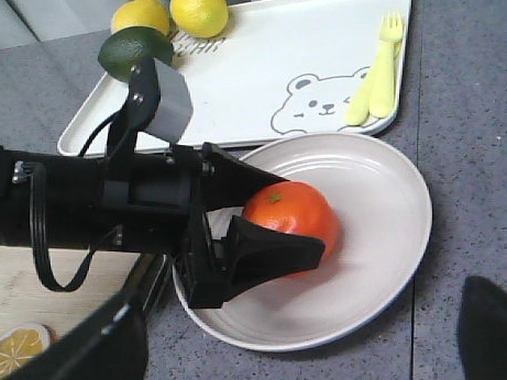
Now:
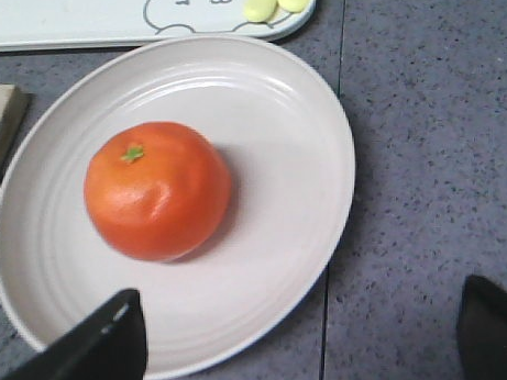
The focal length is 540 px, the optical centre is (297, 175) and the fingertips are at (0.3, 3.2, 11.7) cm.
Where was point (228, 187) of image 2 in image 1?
[336, 229]
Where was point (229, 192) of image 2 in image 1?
[337, 233]
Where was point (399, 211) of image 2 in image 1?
[467, 248]
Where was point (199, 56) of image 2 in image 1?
[315, 147]
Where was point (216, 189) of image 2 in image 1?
[328, 228]
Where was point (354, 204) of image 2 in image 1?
[431, 243]
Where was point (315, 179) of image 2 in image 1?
[401, 226]
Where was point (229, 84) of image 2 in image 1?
[336, 165]
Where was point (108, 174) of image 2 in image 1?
[258, 208]
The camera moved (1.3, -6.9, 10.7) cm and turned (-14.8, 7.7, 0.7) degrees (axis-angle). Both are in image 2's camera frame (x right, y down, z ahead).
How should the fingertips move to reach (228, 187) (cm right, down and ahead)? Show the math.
Match in image 1: (336, 229)
Lens distortion: small
Corrected for the turn = (336, 229) rotated by (14.8, -7.7, -0.7) degrees = (263, 88)
Parallax in y = 88 − 187 = -99 px
Pixels from centre = 88 − 175 = -87 px
Depth = (focal length × move down − pixels from centre × move ahead) ÷ parallax = (540 × (-6.9) − (-87) × 10.7) ÷ (-99) = (-3726 − (-930.9)) ÷ (-99) = -2795.1 ÷ (-99) = 28.2 cm
Right of the camera = (x − centre x) × depth ÷ focal length = (228 − 297) × 28.2 ÷ 540 = -3.6 cm
Down from the camera = (y − centre y) × depth ÷ focal length = (187 − 175) × 28.2 ÷ 540 = 0.6 cm
From the fingertips = (right, down, depth) − fingertips = (-3.6, 0.6, 28.2) − (0.3, 3.2, 11.7) = (-3.9, -2.6, 16.5) cm
Is that point where the fingertips would close? no
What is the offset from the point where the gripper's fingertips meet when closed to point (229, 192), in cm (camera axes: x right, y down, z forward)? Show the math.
Match in image 1: (337, 233)
Lens distortion: small
Corrected for the turn = (337, 233) rotated by (14.8, -7.7, -0.7) degrees = (264, 92)
Parallax in y = 92 − 192 = -100 px
Pixels from centre = 92 − 175 = -83 px
Depth = (focal length × move down − pixels from centre × move ahead) ÷ parallax = (540 × (-6.9) − (-83) × 10.7) ÷ (-100) = (-3726 − (-888.1)) ÷ (-100) = -2837.9 ÷ (-100) = 28.4 cm
Right of the camera = (x − centre x) × depth ÷ focal length = (229 − 297) × 28.4 ÷ 540 = -3.6 cm
Down from the camera = (y − centre y) × depth ÷ focal length = (192 − 175) × 28.4 ÷ 540 = 0.9 cm
From the fingertips = (right, down, depth) − fingertips = (-3.6, 0.9, 28.4) − (0.3, 3.2, 11.7) = (-3.9, -2.3, 16.7) cm
Is that point where the fingertips would close? no
